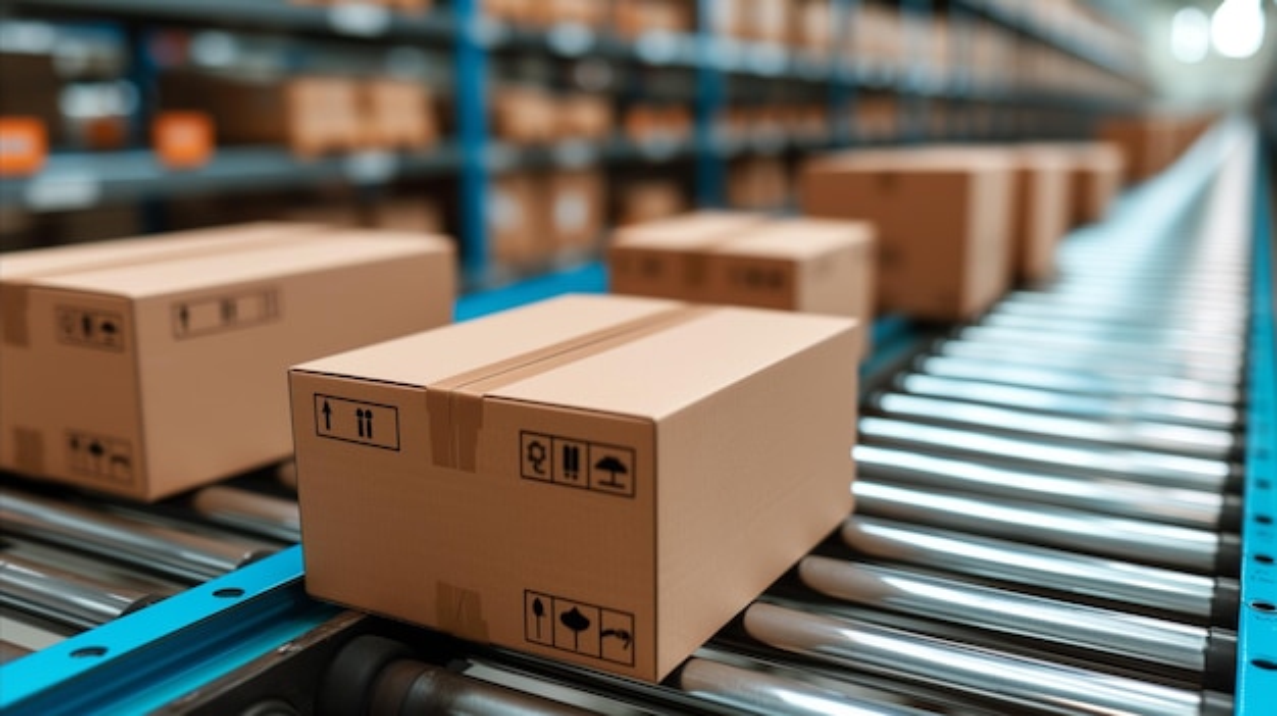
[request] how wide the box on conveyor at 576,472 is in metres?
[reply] 0.30 m or so.
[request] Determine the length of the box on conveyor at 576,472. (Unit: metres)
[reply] That's around 0.45 m.
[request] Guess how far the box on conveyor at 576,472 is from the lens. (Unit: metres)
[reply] 1.38 m.
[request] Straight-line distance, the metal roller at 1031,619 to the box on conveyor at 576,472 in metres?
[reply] The distance is about 0.45 m.
